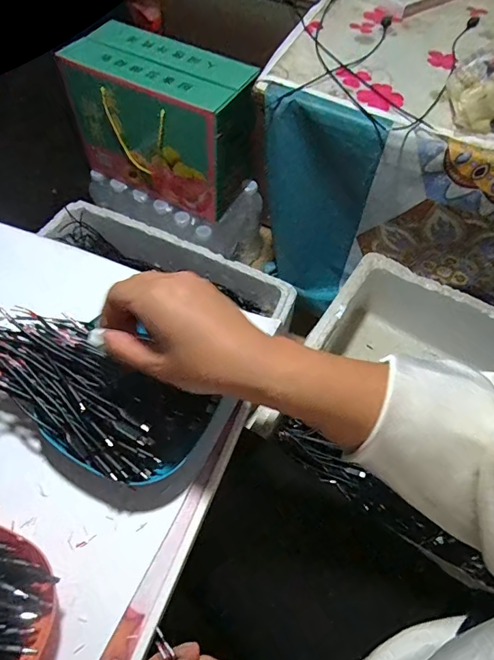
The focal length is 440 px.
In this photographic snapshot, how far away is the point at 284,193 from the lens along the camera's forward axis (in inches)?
28.34

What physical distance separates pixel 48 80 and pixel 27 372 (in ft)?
2.45

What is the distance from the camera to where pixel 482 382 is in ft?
1.04

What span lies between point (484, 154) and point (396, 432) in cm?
44.1

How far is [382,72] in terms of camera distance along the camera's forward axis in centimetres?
63.3

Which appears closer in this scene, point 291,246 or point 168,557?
point 168,557

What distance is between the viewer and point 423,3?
73.4cm

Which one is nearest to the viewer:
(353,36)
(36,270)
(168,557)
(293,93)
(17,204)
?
(168,557)

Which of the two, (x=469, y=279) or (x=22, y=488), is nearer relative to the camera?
(x=22, y=488)

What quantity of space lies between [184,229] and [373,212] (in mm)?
400

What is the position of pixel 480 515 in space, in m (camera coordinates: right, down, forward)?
(0.161, 0.127, 0.299)

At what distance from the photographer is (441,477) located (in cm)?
29.8

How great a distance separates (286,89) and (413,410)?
1.639 ft

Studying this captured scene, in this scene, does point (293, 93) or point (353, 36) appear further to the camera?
point (353, 36)

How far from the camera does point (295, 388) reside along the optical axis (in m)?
0.28

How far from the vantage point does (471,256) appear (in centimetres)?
68.6

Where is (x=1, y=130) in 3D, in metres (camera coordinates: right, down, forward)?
(-0.468, -0.379, 0.831)

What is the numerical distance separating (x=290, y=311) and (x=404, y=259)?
0.22 m

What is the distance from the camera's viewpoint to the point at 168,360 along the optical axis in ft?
0.91

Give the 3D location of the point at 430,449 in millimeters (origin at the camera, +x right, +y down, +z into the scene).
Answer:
(123, 80, 291)

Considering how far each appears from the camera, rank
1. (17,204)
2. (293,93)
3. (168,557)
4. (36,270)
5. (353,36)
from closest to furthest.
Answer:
(168,557) → (36,270) → (293,93) → (353,36) → (17,204)

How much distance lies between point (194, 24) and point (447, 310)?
28.18 inches

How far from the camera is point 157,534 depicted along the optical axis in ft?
1.06
